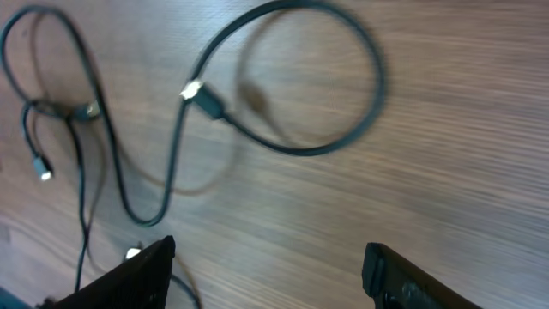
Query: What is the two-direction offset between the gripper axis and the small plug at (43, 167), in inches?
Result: Left by 10.9 inches / down by 3.2 inches
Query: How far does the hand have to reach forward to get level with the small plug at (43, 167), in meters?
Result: 0.222 meters
